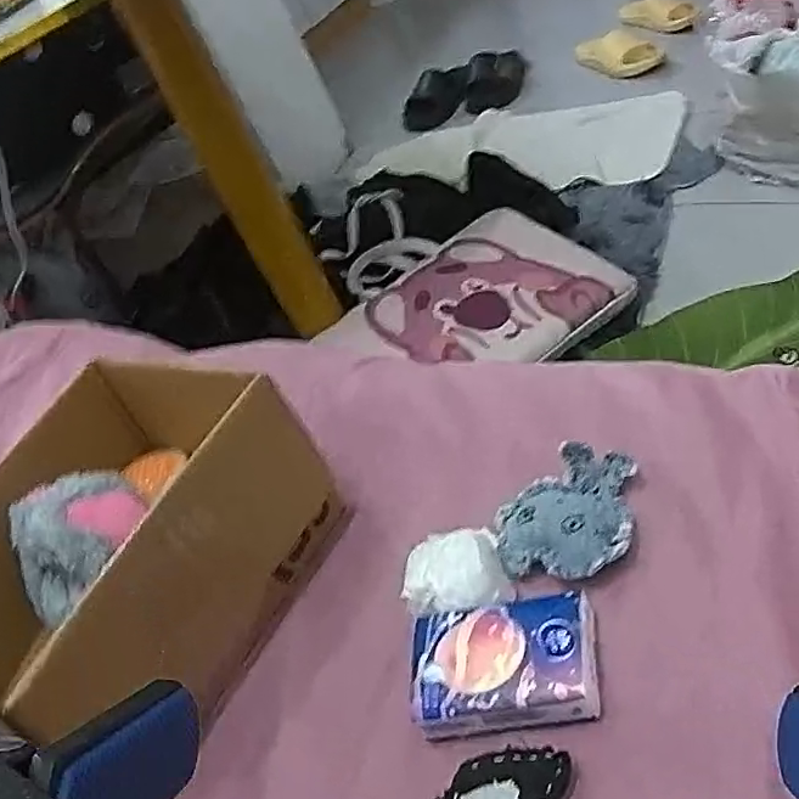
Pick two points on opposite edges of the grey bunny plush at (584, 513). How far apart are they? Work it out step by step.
True span: about 6.0 cm
Edge pixels: (502, 508), (633, 516)
Span in pixels = sqrt((633 - 502)^2 + (516 - 508)^2) = 131 px
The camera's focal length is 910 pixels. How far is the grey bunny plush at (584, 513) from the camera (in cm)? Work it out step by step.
Depth = focal length * true span / span in pixels = 910 * 6.0 / 131 = 41.7 cm
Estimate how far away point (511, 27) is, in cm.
213.8
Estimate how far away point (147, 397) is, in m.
0.485
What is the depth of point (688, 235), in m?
1.301
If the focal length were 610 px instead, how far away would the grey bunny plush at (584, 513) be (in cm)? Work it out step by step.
Depth = focal length * true span / span in pixels = 610 * 6.0 / 131 = 27.9 cm
